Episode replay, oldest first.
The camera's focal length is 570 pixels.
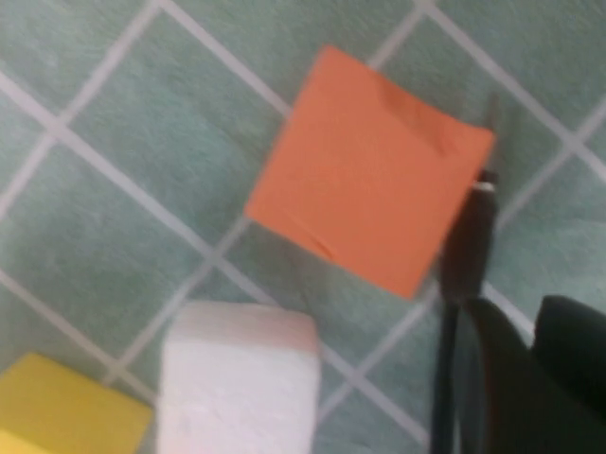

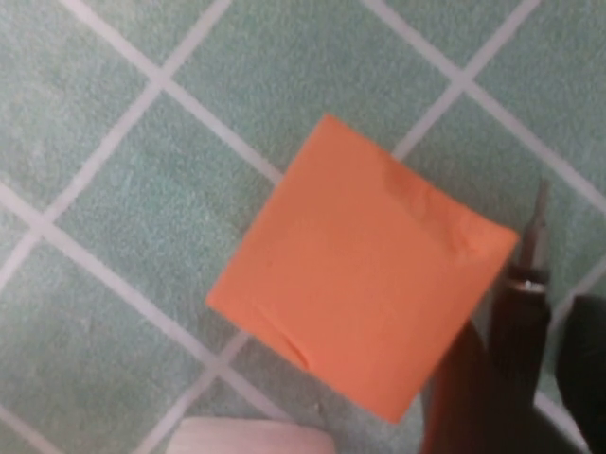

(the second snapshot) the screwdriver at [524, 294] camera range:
0.118 m.
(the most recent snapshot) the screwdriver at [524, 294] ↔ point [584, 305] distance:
0.011 m.
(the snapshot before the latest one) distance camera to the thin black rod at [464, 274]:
0.143 m.
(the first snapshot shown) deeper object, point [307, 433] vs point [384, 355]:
Point [384, 355].
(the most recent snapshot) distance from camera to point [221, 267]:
0.120 m.
